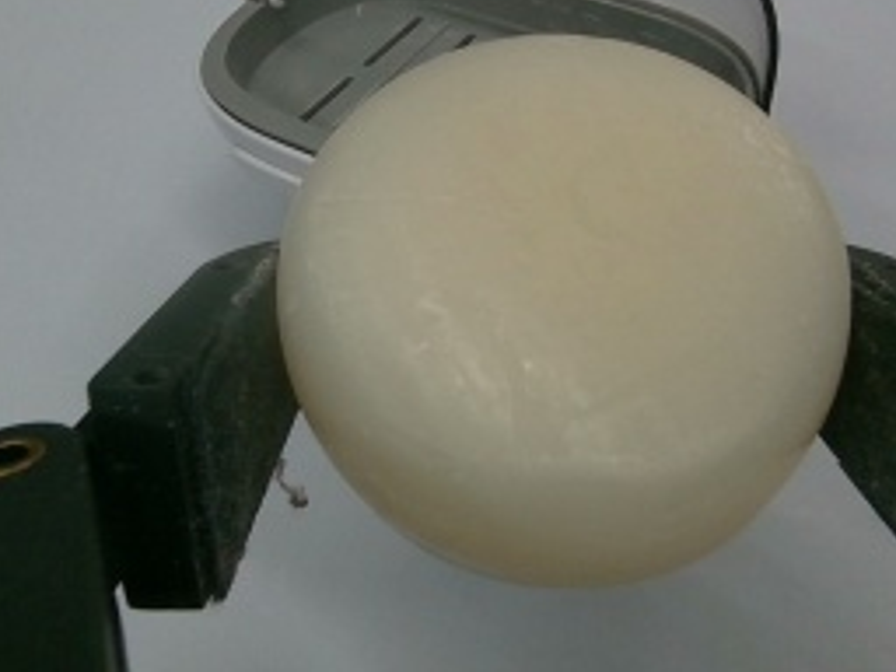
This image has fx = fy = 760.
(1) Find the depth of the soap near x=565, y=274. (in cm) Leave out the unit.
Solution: 7.7
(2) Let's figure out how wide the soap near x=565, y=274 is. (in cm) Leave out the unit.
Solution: 6.0
